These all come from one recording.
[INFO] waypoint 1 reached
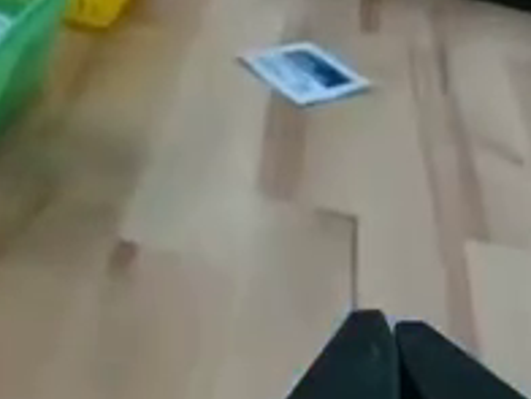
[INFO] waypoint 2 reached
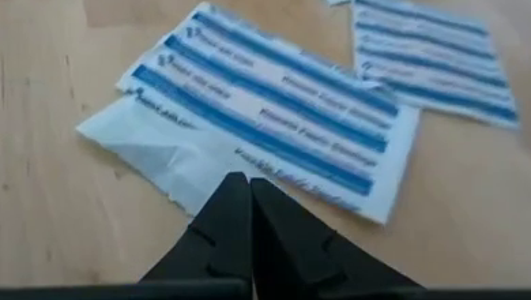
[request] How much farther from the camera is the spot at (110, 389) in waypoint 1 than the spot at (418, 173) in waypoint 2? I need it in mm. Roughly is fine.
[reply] 115
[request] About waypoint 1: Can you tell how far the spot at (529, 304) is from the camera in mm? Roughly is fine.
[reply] 325
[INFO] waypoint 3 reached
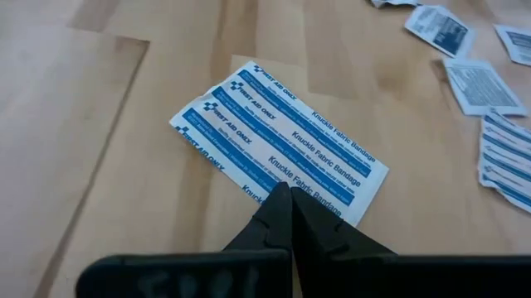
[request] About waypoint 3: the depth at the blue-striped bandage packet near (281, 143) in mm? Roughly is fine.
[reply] 127
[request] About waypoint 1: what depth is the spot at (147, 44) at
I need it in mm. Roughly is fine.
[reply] 434
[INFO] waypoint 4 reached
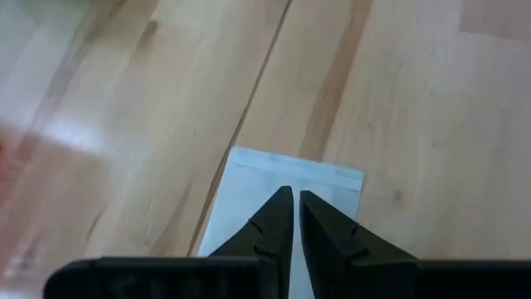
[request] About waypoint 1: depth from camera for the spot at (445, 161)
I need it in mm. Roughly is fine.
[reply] 399
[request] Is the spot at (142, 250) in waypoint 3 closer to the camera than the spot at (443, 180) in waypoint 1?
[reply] Yes.
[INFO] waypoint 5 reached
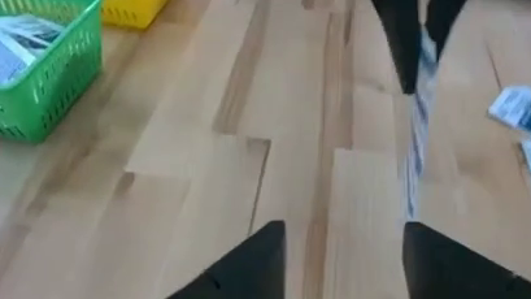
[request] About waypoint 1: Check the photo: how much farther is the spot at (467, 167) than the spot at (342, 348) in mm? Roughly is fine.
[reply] 305
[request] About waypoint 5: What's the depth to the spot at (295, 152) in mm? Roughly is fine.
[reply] 287
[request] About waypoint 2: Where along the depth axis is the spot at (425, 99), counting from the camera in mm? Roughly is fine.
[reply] 161
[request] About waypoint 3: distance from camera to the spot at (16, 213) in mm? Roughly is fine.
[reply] 95
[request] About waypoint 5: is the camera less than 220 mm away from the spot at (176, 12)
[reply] No.
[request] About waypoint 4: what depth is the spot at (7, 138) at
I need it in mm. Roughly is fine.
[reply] 176
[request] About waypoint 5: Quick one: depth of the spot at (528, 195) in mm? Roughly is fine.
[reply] 262
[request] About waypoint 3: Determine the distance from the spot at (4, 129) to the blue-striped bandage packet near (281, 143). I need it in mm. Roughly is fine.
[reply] 115
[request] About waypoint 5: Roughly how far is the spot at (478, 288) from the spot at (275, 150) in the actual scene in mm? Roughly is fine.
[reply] 226
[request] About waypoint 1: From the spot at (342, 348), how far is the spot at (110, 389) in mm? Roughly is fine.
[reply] 174
